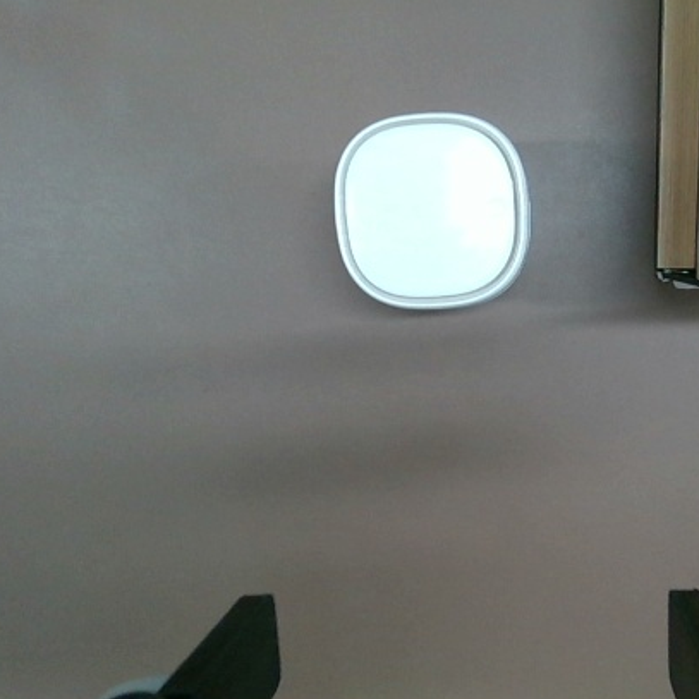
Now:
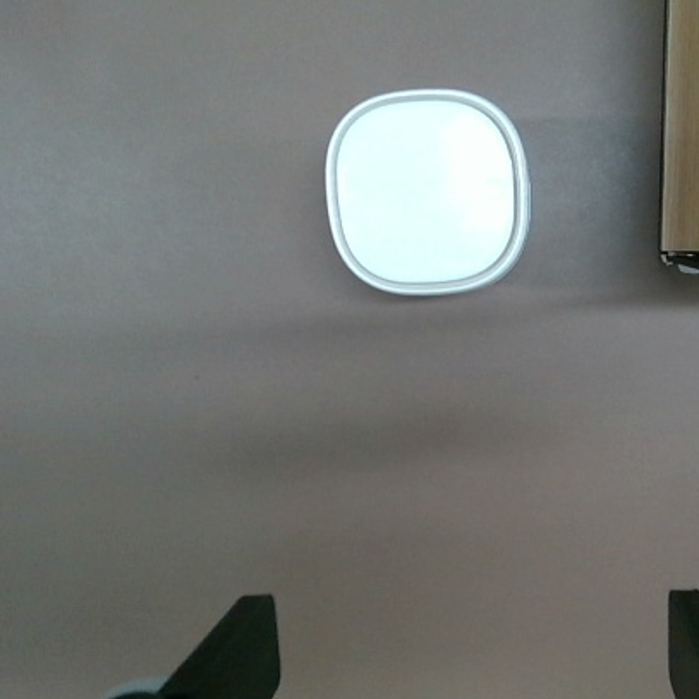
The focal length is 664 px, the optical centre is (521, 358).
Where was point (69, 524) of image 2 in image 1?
[78, 535]
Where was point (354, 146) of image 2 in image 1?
[362, 167]
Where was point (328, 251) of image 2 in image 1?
[336, 268]
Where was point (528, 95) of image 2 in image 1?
[528, 118]
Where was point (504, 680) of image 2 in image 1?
[504, 691]
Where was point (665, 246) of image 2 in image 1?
[661, 263]
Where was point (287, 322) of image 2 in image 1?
[294, 336]
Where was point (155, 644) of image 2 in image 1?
[160, 655]
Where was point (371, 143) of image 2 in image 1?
[379, 164]
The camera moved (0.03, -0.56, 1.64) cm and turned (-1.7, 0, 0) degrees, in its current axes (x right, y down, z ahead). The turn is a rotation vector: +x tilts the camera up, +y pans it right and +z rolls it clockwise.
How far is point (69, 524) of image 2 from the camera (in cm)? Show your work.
In image 1: (78, 535)
Lens distortion: small
With the camera's turn undone = (78, 535) rotated by (1.7, 0, 0) degrees = (81, 514)
Shift in x = 81 - 69 = 12 px
Pixels from centre = 81 - 521 = -440 px
Depth = (focal length * move right - pixels from centre * move ahead) / shift = (664 * 0.03 - (-440) * 1.64) / 12 = (19.92 - (-721.6)) / 12 = 741.52 / 12 = 61.8 cm
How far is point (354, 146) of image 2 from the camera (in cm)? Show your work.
In image 1: (362, 167)
Lens distortion: small
With the camera's turn undone = (362, 167) rotated by (1.7, 0, 0) degrees = (361, 145)
Shift in x = 361 - 354 = 7 px, too small to triangulate
Depth by eye ~ 42.2 cm
